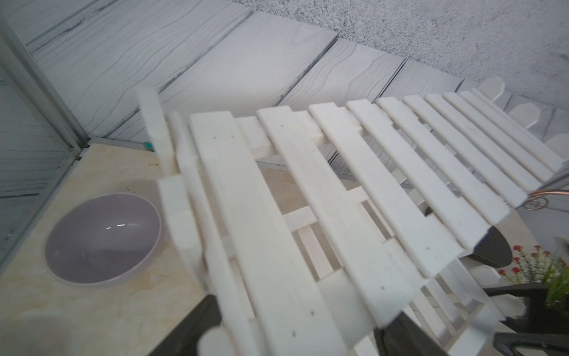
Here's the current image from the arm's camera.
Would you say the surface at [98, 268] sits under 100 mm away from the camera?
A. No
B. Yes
A.
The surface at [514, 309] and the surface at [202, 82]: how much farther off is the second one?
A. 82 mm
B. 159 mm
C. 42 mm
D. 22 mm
A.
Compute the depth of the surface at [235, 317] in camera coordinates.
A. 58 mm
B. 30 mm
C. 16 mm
A.
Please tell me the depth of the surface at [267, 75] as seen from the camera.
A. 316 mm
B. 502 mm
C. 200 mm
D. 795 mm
A.
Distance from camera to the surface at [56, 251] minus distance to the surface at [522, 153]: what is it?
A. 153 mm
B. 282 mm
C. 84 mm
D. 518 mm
C.
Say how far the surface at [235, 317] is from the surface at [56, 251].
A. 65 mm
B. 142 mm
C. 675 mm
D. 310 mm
D.
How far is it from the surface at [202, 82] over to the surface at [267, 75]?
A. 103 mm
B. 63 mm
A.
